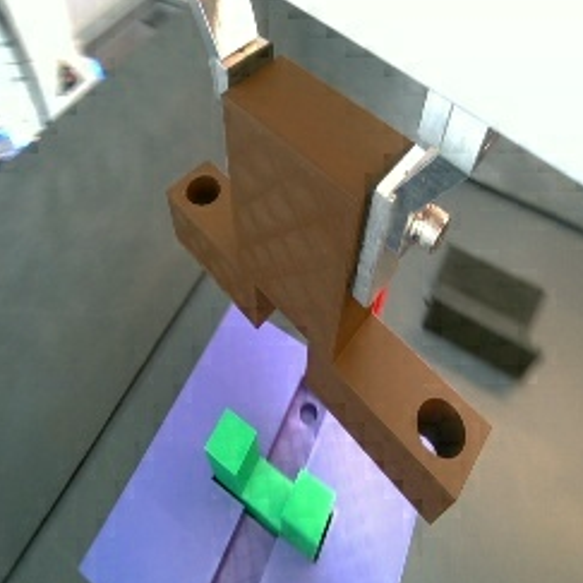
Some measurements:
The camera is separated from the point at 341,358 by 17.5 centimeters.
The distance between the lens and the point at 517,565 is 35.3 centimeters.
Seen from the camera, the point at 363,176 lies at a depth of 11.8 centimeters.
